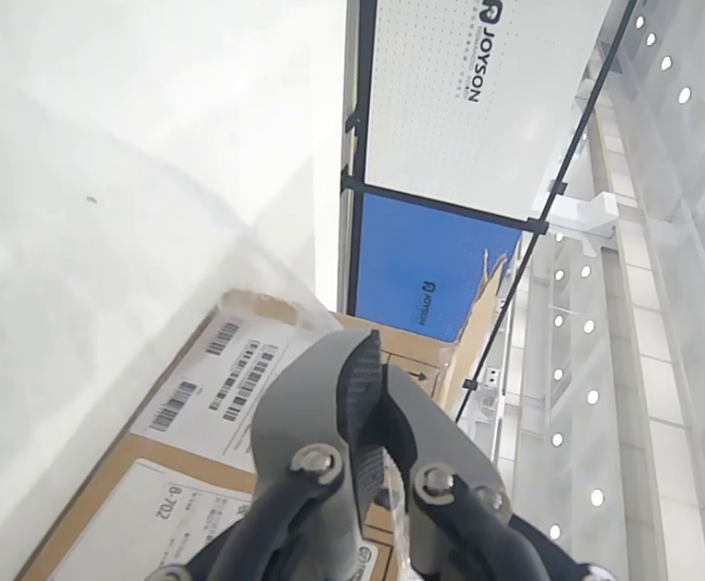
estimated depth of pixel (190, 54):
22.8 centimeters
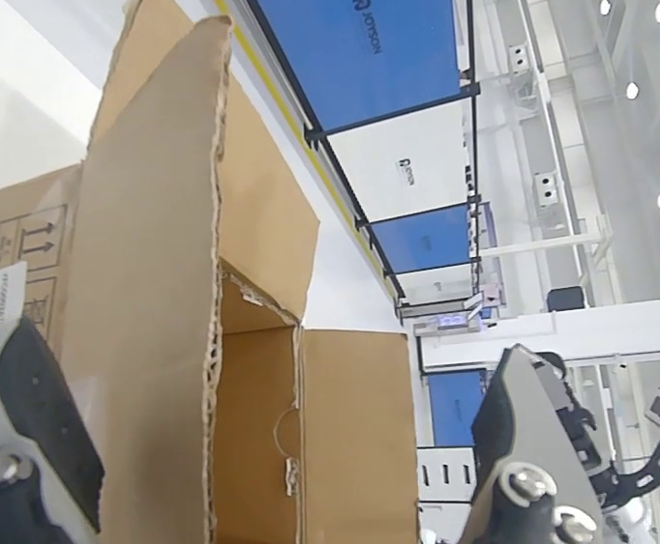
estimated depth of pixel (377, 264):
535.1 centimeters
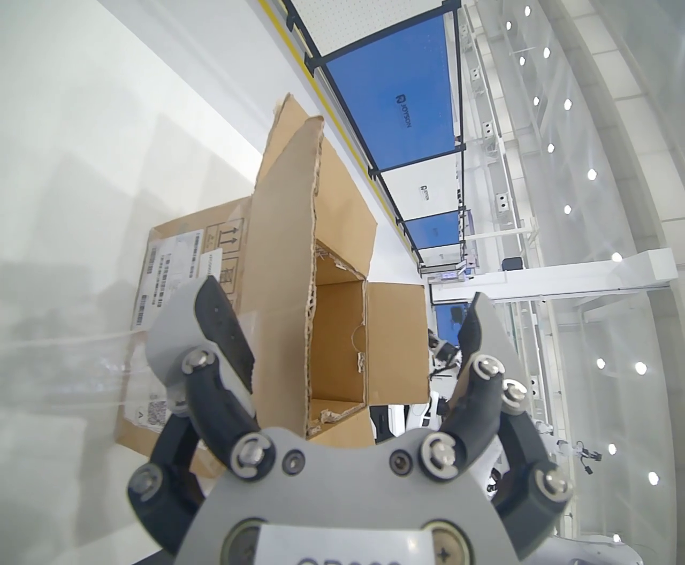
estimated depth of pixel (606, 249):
542.5 centimeters
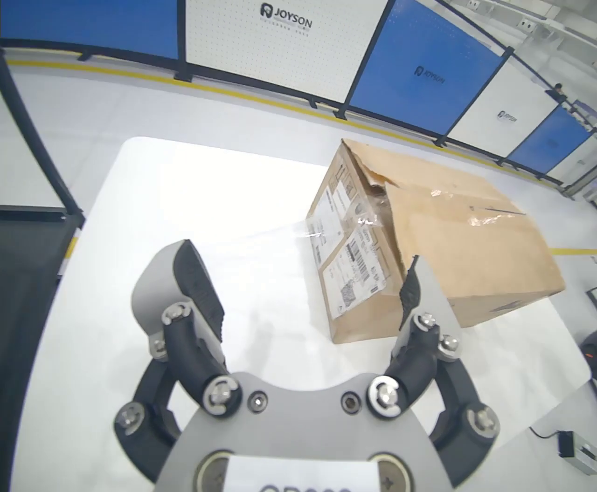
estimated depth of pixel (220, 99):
176.1 centimeters
